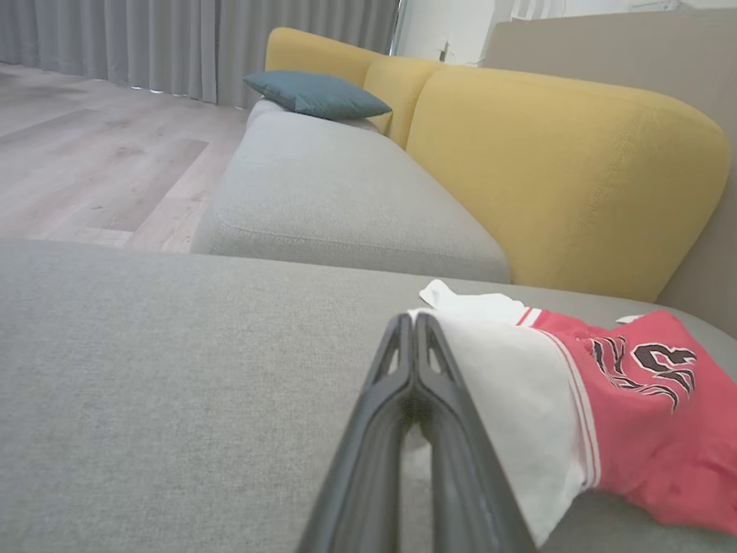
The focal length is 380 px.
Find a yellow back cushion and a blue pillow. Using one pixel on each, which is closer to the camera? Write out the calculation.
Yellow back cushion: pixel (580, 163), depth ≈ 64.8 cm
Blue pillow: pixel (314, 94), depth ≈ 149.4 cm
Comparison: 64.8 < 149.4
Closer: yellow back cushion
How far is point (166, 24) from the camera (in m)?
2.751
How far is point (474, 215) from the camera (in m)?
0.961
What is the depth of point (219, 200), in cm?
61.6
